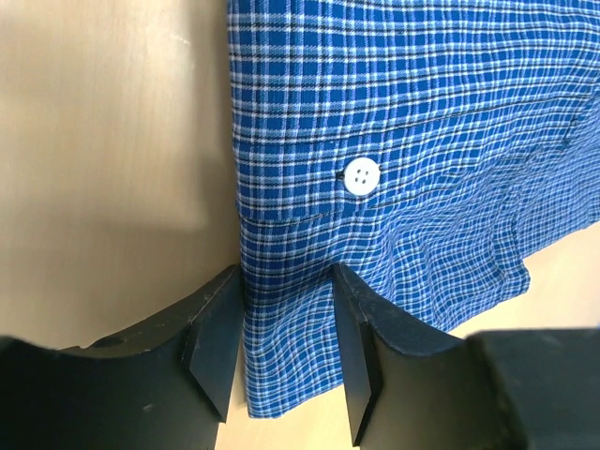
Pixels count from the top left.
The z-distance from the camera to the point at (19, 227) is 10.4cm.
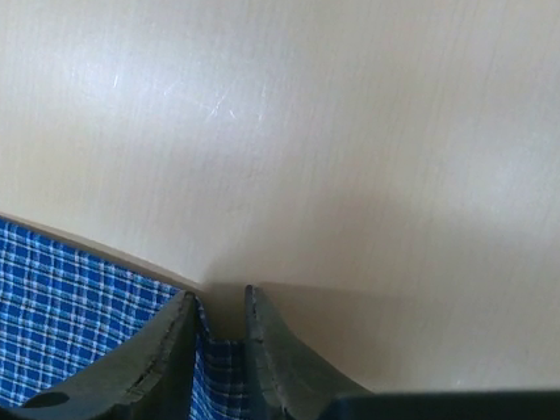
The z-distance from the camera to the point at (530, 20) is 12.6cm.
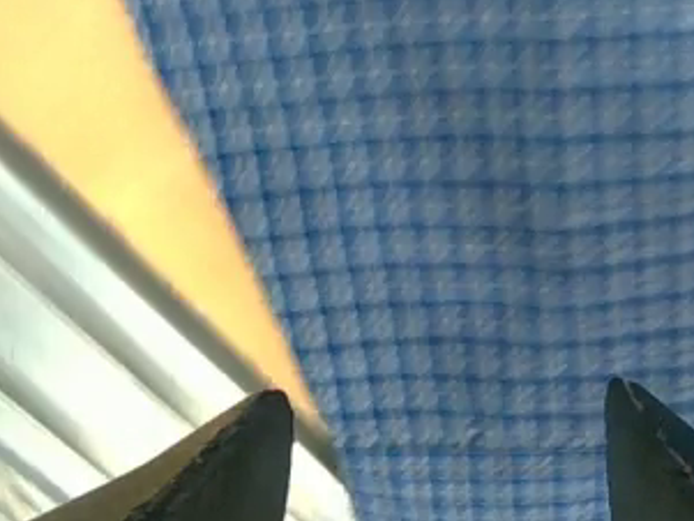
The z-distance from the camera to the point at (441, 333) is 20.4cm.
